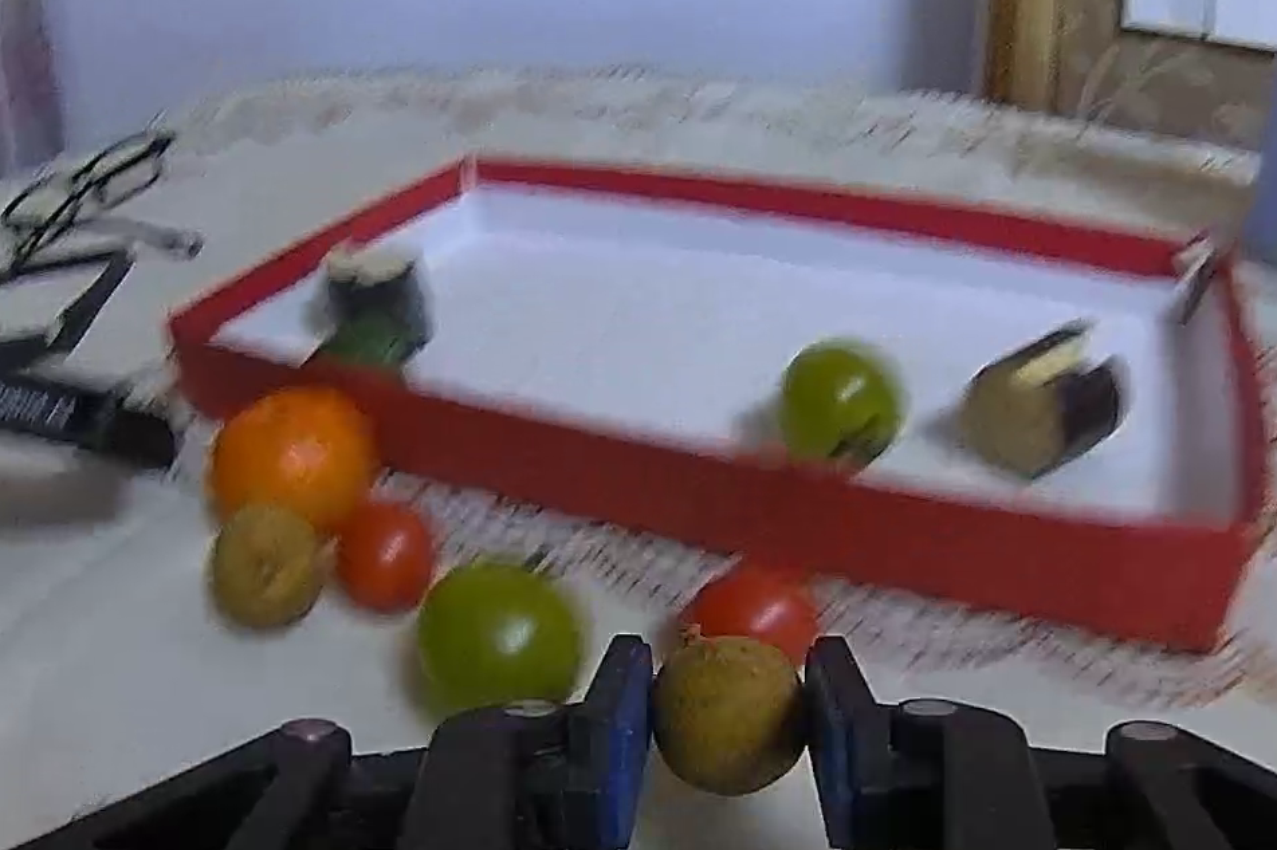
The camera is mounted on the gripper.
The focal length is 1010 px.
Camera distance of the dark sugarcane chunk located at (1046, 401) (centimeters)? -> 25 centimeters
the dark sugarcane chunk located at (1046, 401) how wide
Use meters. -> 0.03 meters
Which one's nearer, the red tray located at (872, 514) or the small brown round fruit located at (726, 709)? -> the small brown round fruit
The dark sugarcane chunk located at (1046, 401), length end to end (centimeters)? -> 5 centimeters
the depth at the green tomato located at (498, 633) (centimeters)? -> 18 centimeters
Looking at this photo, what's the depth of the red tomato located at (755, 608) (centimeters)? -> 19 centimeters
